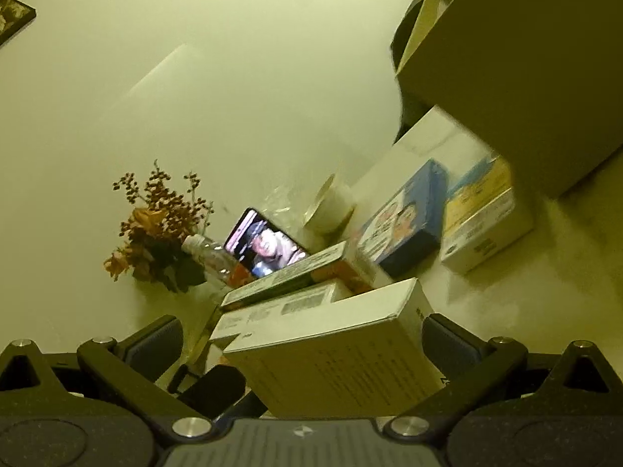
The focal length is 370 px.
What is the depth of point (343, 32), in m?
1.285
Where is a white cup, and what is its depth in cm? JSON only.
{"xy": [330, 211], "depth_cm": 63.9}
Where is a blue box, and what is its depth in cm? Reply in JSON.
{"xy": [404, 231], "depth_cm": 32.8}
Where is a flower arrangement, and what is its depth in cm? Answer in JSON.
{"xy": [156, 229], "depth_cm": 67.0}
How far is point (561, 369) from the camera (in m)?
0.066
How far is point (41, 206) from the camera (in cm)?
74.3
